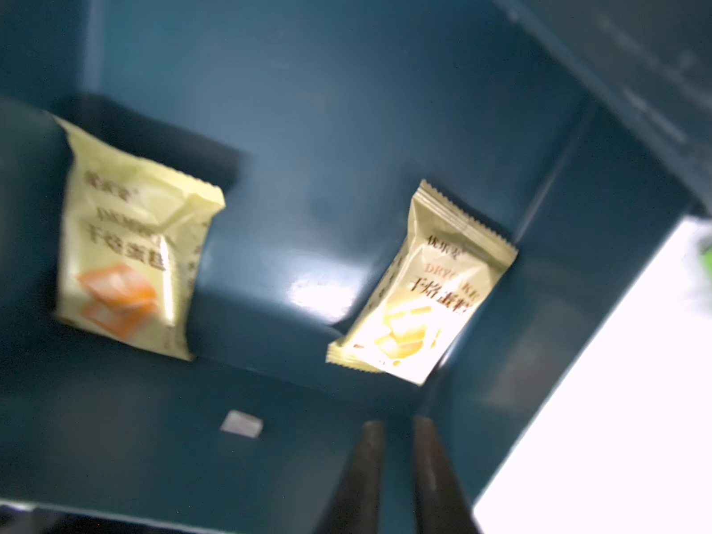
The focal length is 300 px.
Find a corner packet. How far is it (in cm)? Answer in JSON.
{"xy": [422, 287], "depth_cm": 13.5}
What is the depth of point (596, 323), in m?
0.099
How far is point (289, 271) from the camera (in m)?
0.140
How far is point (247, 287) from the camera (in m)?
0.140
